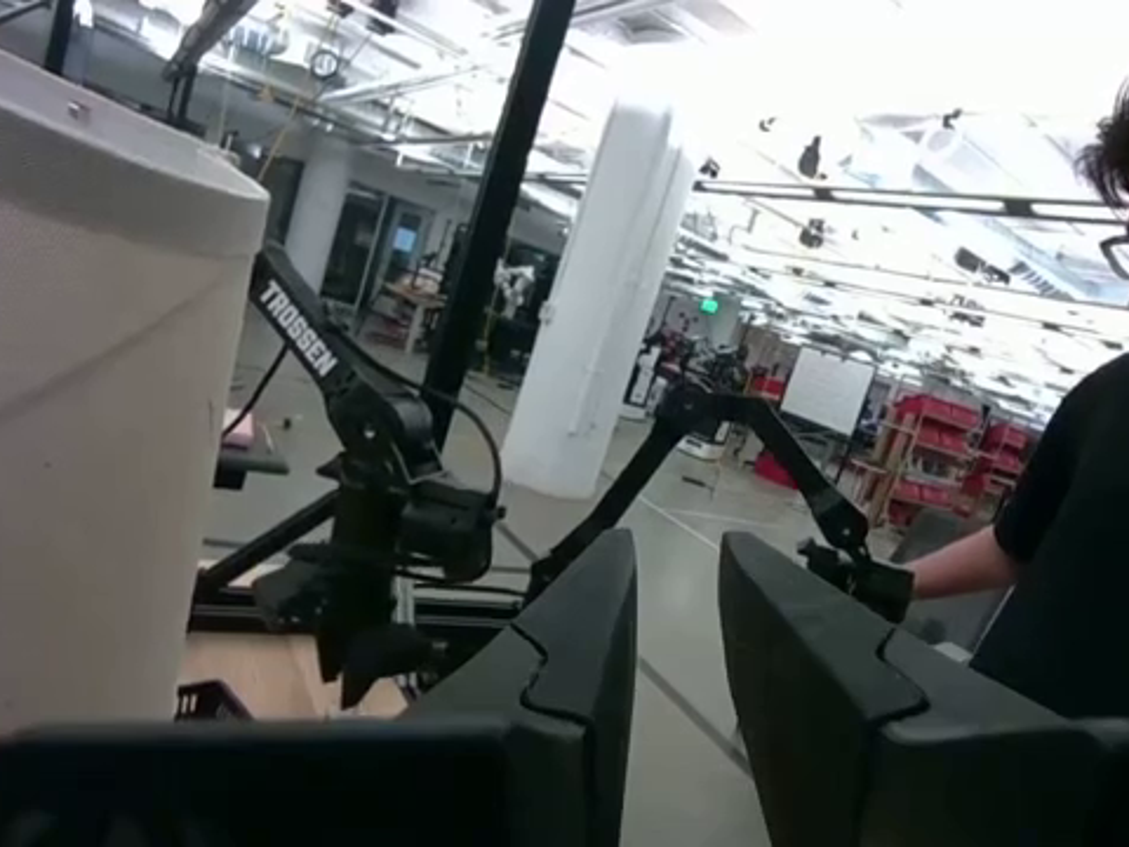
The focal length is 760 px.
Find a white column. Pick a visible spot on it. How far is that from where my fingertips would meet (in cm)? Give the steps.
Where the fingertips would meet: pixel (681, 564), depth ≈ 11.0 cm
White column: pixel (596, 314), depth ≈ 357.1 cm
Ahead = object depth - fingertip depth = 357.1 - 11.0 = 346.1 cm
Right of the fingertips ≈ -7.8 cm
Down from the fingertips ≈ -56.7 cm
Total distance = √(ahead² + right² + down²) = √(346.1² + (-7.8)² + (-56.7)²) = 350.8 cm
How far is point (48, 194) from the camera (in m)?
0.14
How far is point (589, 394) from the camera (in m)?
3.63
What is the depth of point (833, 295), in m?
4.83
